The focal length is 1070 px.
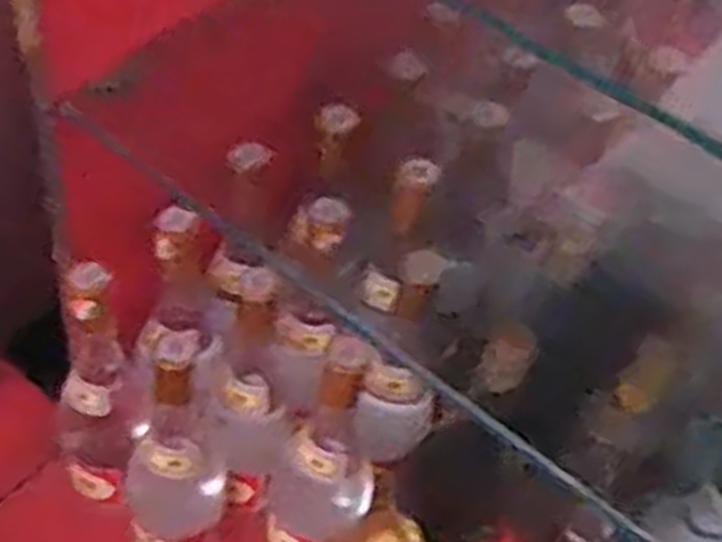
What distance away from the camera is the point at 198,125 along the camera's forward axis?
0.739m

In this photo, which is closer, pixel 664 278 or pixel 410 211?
pixel 410 211

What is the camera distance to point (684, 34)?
1646mm

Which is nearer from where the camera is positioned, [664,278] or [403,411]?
[403,411]

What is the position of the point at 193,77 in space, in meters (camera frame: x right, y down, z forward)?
(-0.112, -0.128, 0.717)

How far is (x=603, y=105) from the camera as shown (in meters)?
0.887

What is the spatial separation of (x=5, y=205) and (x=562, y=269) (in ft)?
1.514

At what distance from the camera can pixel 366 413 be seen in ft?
2.553

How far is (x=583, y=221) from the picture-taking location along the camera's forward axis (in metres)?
0.904

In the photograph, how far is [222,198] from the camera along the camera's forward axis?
0.789m

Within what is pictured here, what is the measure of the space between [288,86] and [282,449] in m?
0.273

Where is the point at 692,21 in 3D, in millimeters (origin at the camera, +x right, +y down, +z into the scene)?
(468, -354, 1633)

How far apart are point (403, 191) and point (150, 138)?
0.183m

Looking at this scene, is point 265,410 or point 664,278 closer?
point 265,410

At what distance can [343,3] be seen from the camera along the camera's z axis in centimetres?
80.1

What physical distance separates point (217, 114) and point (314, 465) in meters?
0.253

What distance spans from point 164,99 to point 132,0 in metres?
0.076

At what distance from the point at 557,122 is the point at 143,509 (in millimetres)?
449

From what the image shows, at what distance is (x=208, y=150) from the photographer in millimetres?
758

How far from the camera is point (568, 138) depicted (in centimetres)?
89.4

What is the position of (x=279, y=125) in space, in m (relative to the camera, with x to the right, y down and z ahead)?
(-0.062, -0.108, 0.807)
